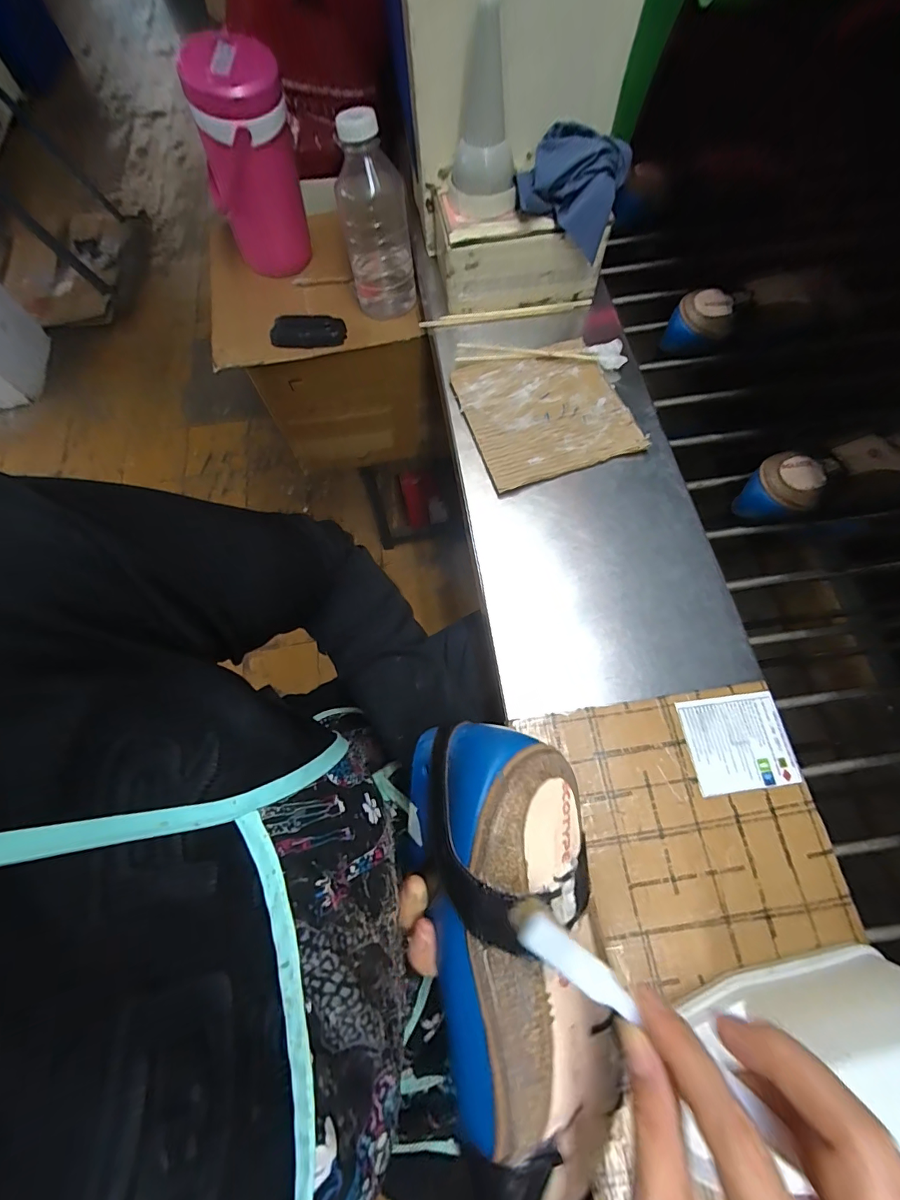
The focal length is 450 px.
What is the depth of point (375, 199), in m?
0.60
